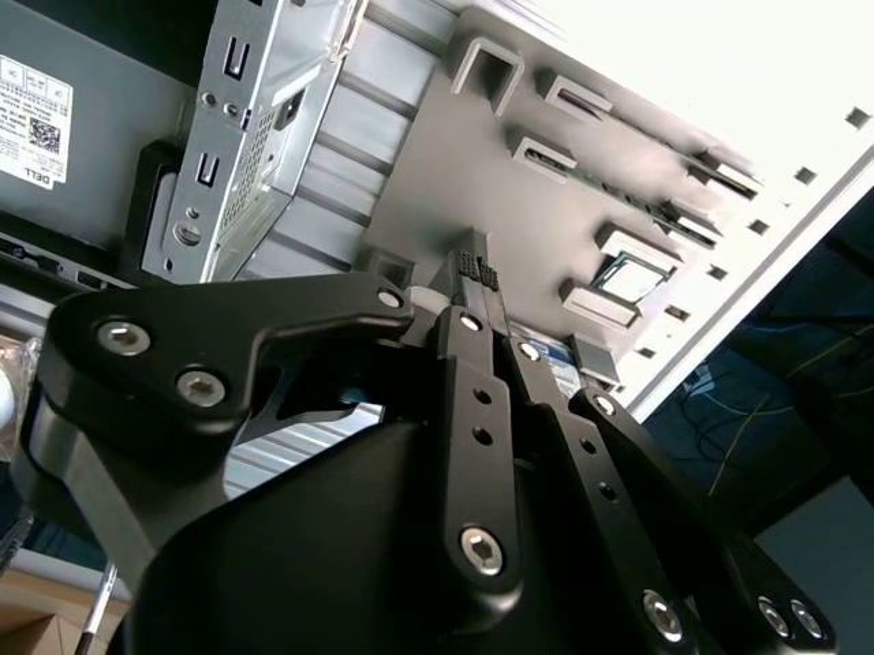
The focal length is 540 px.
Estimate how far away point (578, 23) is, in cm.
30.0
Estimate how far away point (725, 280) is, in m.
0.386
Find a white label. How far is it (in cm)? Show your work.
Position in the image: (34, 101)
Edges: (36, 71), (36, 183)
Apparent size = 183 − 71 = 112 px
Actual size ≈ 4.0 cm
Depth = focal length × actual size / apparent size = 540 × 4.0 / 112 = 19.3 cm
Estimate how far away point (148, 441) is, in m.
0.068
